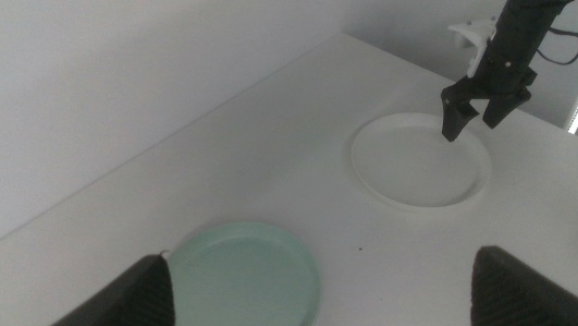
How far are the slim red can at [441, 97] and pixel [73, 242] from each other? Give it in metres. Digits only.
slim red can not visible

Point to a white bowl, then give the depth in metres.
[419, 161], 0.690m

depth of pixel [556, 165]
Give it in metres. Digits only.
0.684

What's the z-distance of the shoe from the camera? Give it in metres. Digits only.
can't see any shoe

